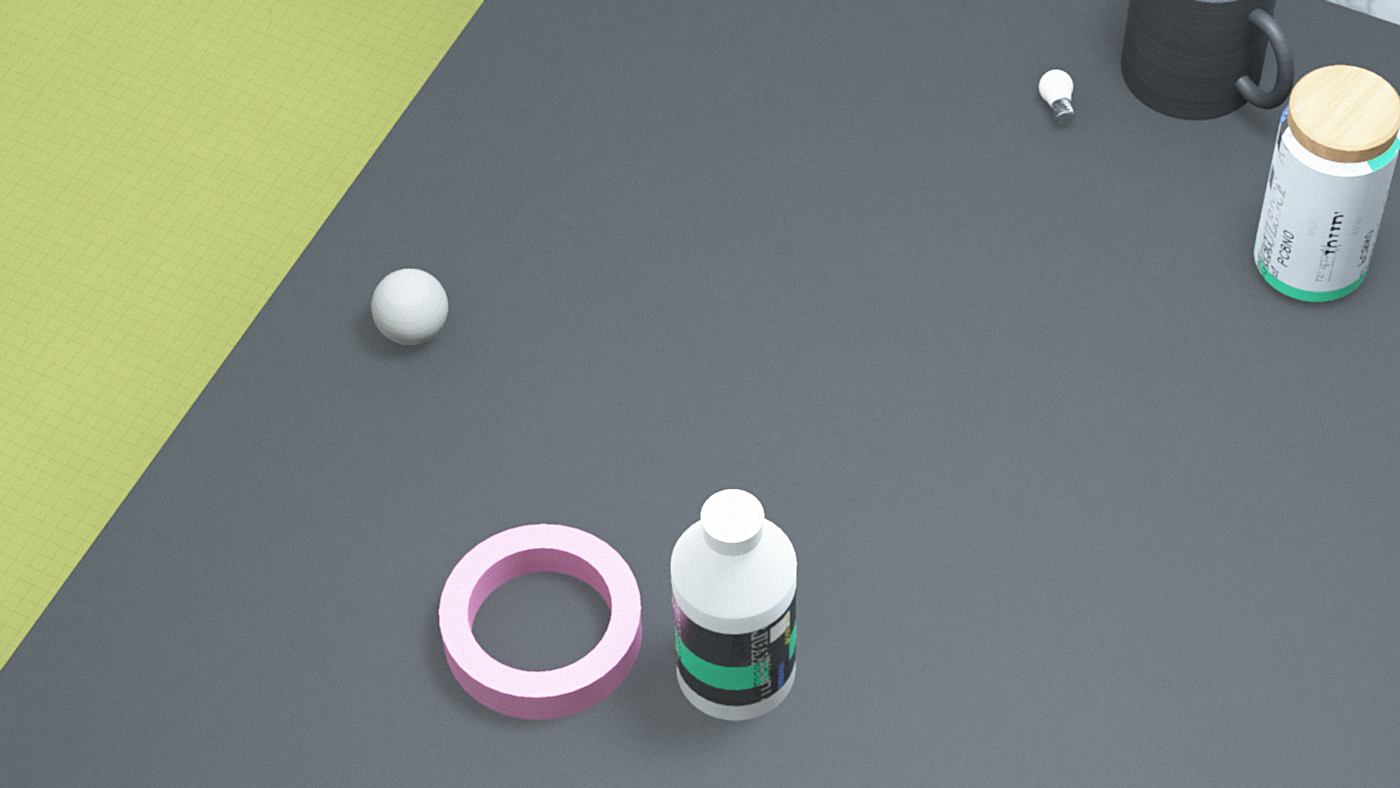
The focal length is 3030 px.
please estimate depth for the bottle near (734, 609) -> About 148 centimetres.
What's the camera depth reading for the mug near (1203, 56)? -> Around 175 centimetres.
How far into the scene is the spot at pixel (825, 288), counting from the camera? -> 173 centimetres.
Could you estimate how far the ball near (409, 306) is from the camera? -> The ball near (409, 306) sits about 168 centimetres away.
